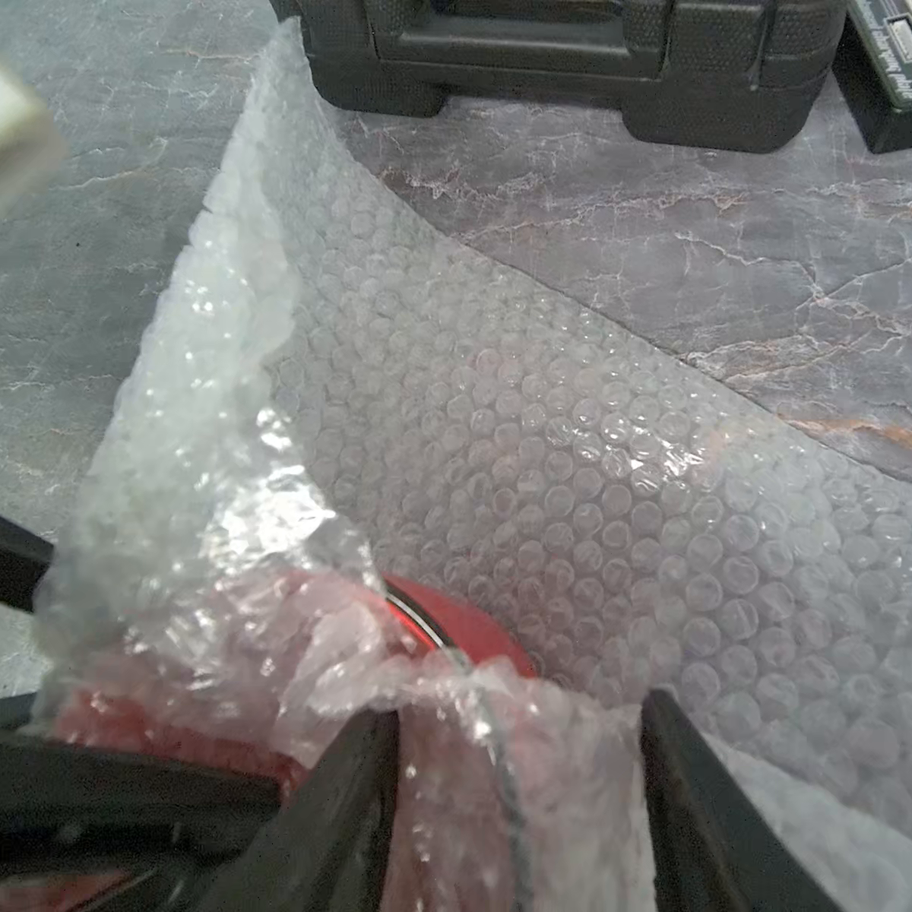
the bubble wrap at (429, 416) left/right from fingers - Left 3.7 centimeters.
hand-cam up/down offset from the gripper's centerline to the bubble wrap at (429, 416) - Up 0.9 centimeters.
TCP to the bubble wrap at (429, 416) along tool axis - 11.6 centimeters.
